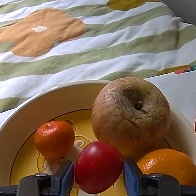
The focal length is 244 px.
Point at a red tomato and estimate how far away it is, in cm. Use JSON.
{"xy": [98, 166], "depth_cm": 13.8}
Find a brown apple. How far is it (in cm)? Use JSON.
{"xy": [131, 114], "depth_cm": 19.1}
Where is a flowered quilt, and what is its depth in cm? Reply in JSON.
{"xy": [38, 31], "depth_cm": 72.0}
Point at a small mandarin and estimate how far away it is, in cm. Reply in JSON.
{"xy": [54, 139], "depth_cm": 21.2}
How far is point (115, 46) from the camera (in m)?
0.66
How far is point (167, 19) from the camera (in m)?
0.70
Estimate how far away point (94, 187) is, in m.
0.14
